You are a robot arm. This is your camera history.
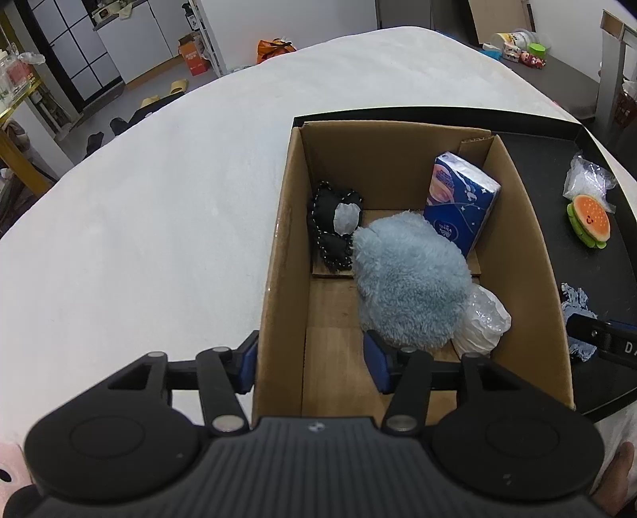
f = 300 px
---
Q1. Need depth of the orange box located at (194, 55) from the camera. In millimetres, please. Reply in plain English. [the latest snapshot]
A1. Its depth is about 1425 millimetres.

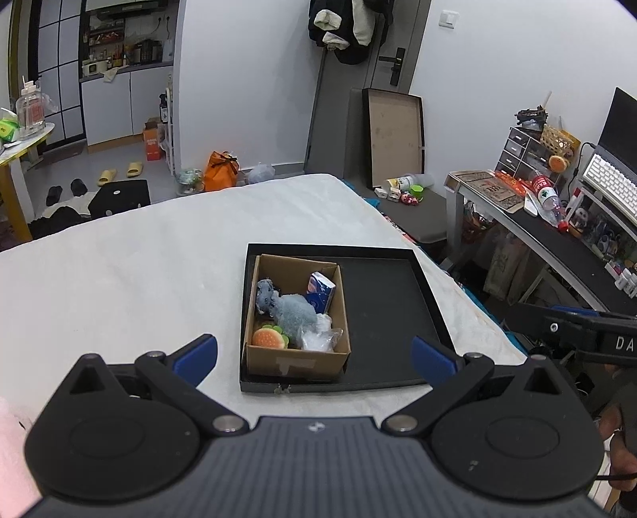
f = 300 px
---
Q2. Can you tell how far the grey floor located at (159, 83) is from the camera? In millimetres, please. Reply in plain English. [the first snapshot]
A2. 1642 millimetres, roughly.

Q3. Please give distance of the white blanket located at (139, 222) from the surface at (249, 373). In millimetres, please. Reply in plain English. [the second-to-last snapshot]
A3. Somewhere around 302 millimetres.

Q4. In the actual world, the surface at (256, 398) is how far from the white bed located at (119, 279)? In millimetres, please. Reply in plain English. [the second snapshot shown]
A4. The distance is about 391 millimetres.

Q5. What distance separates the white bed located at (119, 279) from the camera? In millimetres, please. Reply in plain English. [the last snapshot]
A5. Somewhere near 539 millimetres.

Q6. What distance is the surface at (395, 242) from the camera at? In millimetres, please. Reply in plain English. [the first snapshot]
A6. It's 150 millimetres away.

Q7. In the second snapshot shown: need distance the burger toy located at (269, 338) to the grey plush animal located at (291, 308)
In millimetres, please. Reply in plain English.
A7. Somewhere around 56 millimetres.

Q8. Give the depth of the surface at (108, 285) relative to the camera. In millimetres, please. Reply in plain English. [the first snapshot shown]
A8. That's 284 millimetres.

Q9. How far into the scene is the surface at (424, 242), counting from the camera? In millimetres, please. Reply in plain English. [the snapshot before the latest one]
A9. Somewhere near 149 millimetres.

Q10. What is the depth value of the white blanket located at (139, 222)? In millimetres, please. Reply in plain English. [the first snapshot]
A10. About 321 millimetres.

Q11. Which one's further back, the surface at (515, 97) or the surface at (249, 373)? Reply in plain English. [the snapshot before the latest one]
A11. The more distant is the surface at (515, 97).

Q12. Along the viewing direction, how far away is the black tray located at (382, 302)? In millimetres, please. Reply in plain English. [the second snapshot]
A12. 597 millimetres from the camera.

